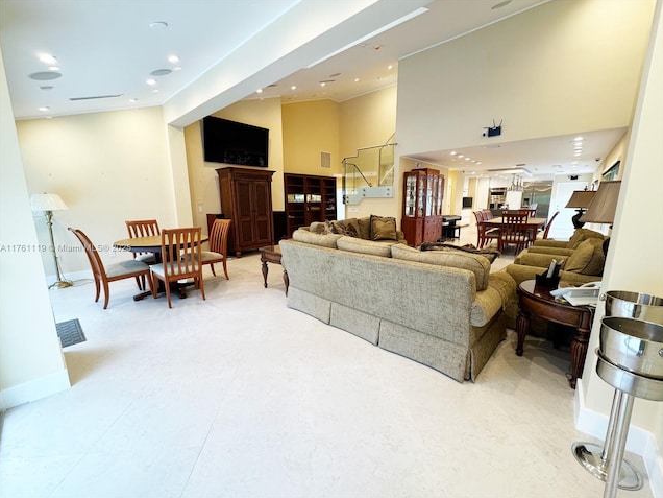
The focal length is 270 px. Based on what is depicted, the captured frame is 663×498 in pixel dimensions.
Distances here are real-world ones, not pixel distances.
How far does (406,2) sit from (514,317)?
2.99 meters

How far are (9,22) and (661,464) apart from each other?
4.95 metres

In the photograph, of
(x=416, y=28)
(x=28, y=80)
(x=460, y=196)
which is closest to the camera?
(x=28, y=80)

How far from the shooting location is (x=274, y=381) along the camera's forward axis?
6.81ft

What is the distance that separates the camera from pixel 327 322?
2.93 metres

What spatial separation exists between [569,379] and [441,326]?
100 cm

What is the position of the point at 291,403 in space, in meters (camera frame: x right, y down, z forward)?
(-0.27, 1.05, 1.85)

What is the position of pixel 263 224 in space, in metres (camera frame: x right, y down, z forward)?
(-1.63, -0.58, 6.49)

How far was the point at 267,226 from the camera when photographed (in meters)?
6.57

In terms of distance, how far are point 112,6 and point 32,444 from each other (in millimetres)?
3099

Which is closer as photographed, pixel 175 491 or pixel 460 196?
pixel 175 491

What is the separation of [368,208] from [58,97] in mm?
6259

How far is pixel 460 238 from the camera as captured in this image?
9328 millimetres

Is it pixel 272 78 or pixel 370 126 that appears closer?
pixel 272 78

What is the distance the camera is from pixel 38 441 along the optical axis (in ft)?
5.22

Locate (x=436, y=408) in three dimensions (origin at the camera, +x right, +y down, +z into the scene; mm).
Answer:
(687, 1046, 1783)

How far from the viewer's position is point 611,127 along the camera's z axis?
162 inches

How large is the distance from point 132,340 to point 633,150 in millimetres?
3980

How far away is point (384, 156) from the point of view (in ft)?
23.5

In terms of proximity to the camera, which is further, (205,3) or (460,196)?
(460,196)

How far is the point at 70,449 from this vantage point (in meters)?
1.53

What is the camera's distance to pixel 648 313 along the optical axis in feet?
4.03

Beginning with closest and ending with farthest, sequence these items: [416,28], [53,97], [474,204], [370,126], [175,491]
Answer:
[175,491] → [53,97] → [416,28] → [370,126] → [474,204]
